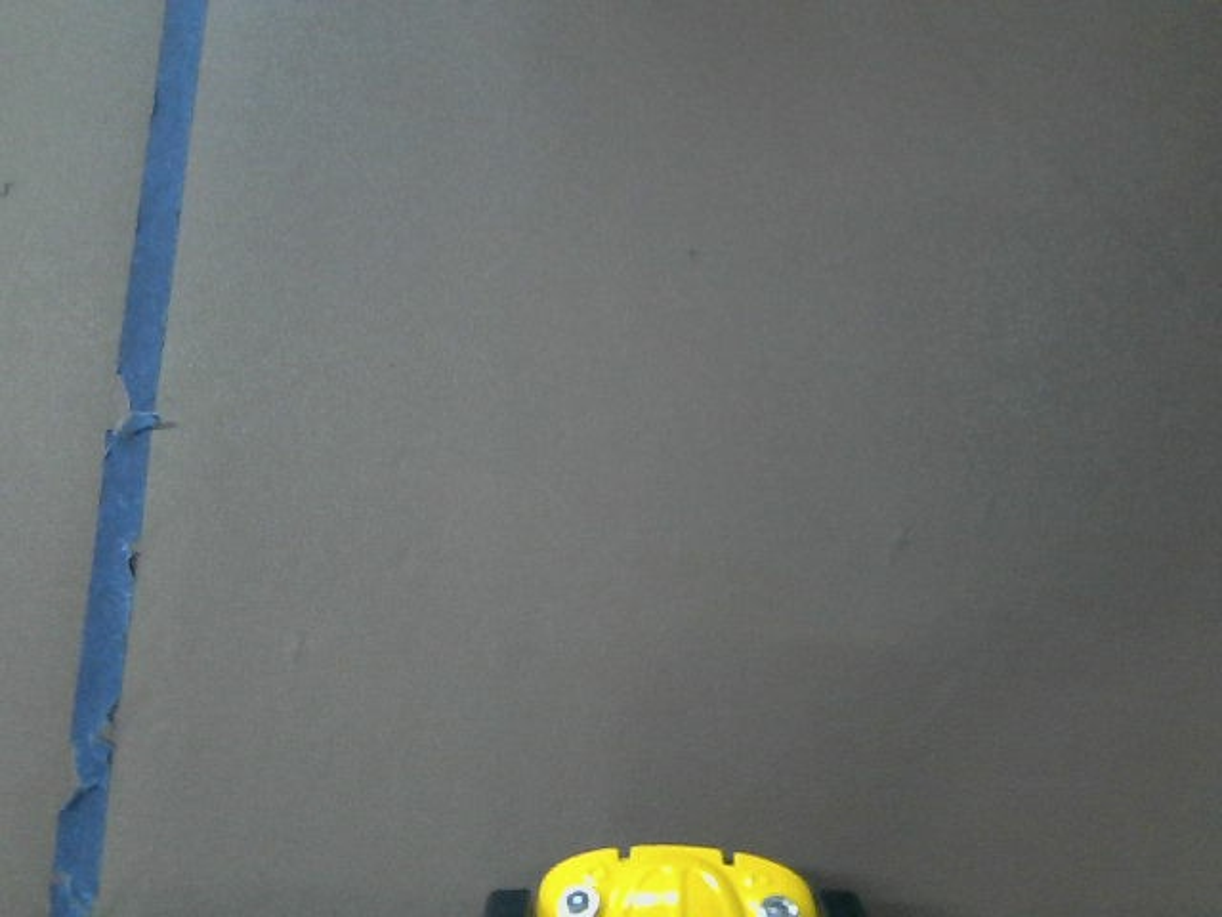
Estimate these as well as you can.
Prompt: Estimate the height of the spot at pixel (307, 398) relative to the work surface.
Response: Its height is 0.0cm.

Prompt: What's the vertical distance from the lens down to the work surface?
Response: The camera is at 18.5cm.

